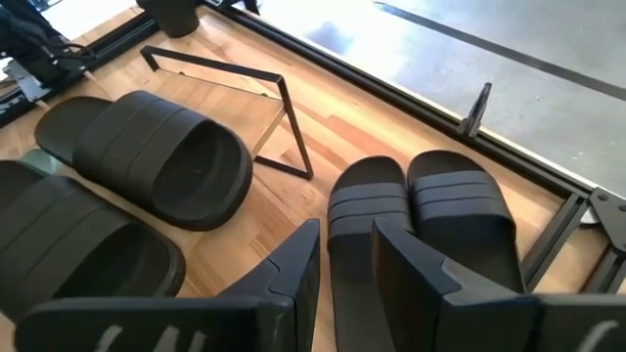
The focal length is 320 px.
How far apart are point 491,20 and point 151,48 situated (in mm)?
2081

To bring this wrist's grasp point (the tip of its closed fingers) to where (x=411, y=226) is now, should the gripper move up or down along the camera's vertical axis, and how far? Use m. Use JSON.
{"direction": "down", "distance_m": 0.035}

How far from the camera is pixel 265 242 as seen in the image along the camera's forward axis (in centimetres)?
41.0

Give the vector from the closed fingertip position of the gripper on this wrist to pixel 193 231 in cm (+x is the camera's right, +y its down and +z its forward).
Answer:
(-11.0, 2.5, 14.0)

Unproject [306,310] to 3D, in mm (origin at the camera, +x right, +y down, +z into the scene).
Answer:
(-3, 30, 71)

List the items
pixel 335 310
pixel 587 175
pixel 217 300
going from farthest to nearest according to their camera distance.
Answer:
1. pixel 587 175
2. pixel 335 310
3. pixel 217 300

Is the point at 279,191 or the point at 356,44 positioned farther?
the point at 356,44

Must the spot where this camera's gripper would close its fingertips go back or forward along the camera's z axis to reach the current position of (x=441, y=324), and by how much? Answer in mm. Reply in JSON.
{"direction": "back", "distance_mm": 51}

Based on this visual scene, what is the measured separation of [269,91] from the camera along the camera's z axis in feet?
1.12

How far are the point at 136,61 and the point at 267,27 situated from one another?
11.99 inches

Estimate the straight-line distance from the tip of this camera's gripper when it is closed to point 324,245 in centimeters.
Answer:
29.1

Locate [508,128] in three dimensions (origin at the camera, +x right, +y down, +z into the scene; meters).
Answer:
(0.870, -0.216, 1.448)

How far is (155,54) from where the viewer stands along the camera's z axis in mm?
374

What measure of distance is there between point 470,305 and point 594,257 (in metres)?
0.40

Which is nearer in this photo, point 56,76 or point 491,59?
point 56,76

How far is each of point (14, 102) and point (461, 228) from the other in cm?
84.6

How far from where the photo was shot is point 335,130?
49.1 centimetres

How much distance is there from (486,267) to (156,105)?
1.128ft

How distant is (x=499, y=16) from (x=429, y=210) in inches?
81.62

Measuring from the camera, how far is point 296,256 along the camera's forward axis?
0.243 ft

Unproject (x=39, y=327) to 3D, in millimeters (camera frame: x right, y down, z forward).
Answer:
(-31, 17, 35)

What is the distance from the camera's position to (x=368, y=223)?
1.094ft

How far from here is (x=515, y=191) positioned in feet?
1.28

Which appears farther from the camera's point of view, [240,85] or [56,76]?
[56,76]

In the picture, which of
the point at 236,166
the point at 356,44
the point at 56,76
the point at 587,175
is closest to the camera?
the point at 236,166

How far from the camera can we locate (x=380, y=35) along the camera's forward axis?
195.5cm

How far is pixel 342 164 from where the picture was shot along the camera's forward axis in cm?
45.5
